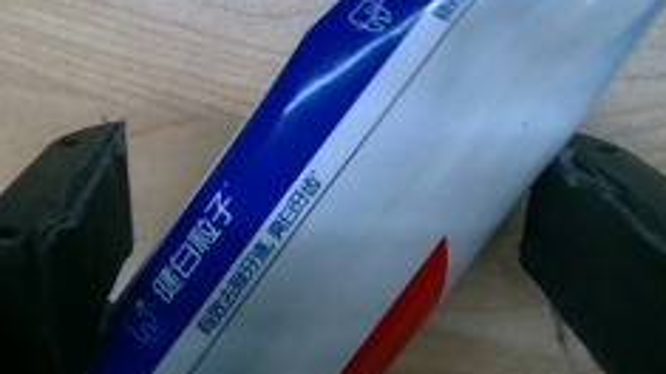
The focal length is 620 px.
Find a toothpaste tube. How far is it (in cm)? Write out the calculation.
Pixel: (446, 77)
Endpoints: (295, 53), (502, 216)
Span in the image = √((502 − 295)² + (216 − 53)²) = 263 px
True span ≈ 3.2 cm
Depth = focal length × true span / span in the image = 620 × 3.2 / 263 = 7.5 cm
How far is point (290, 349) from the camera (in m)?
0.075
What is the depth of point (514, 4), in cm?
7.9
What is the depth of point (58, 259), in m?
0.066
